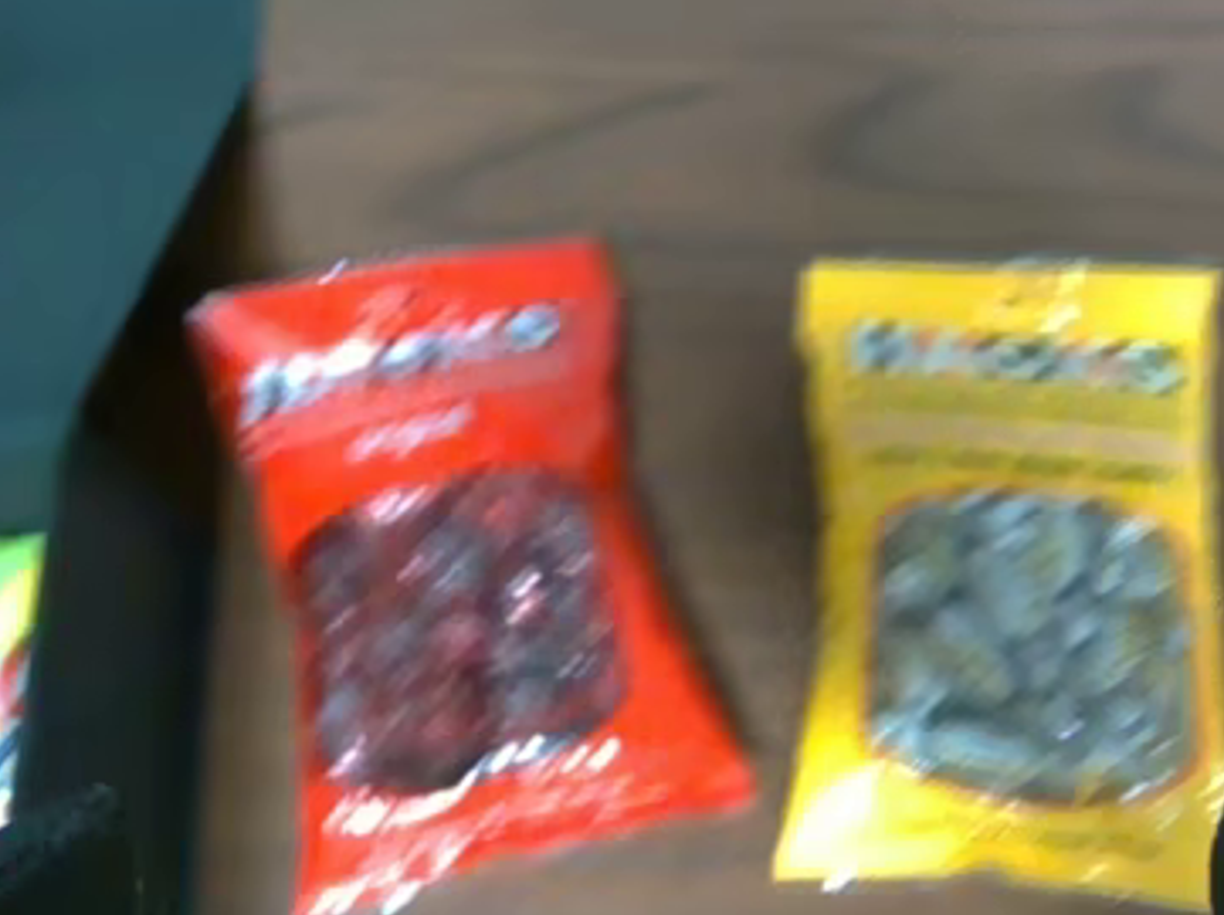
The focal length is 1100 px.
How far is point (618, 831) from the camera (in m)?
0.28
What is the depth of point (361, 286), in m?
0.31
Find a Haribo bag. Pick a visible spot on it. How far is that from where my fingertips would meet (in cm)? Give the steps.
Where the fingertips would meet: at (655, 873), depth ≈ 9.5 cm
Haribo bag: at (513, 730), depth ≈ 26.4 cm
Forward = object depth - fingertip depth = 26.4 - 9.5 = 16.9 cm
Right of the fingertips ≈ -3.4 cm
Down from the fingertips ≈ 2.8 cm
Distance = sqrt(forward^2 + right^2 + down^2) = sqrt(16.9^2 + (-3.4)^2 + 2.8^2) = 17.5 cm
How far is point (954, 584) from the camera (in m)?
0.27
